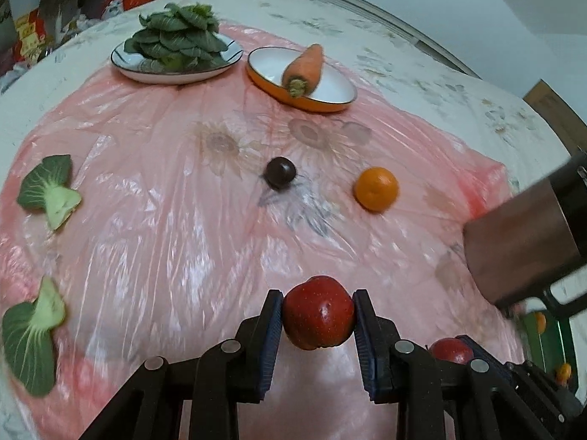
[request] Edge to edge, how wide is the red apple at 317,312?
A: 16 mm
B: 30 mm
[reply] B: 30 mm
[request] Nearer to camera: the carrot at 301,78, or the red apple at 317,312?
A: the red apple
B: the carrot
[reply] A: the red apple
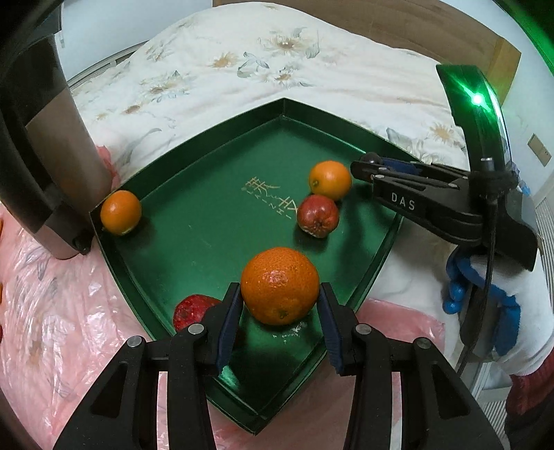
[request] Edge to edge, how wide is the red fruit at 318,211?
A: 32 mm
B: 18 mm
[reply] A: 32 mm
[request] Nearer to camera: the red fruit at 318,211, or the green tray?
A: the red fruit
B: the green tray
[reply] A: the red fruit
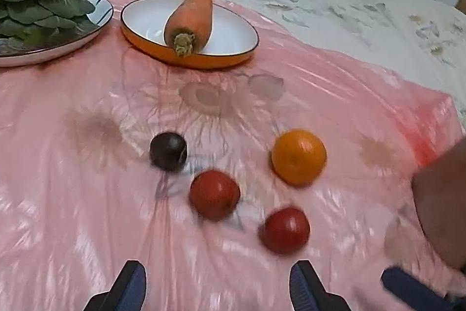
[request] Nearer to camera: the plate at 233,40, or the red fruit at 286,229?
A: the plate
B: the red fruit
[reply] B: the red fruit
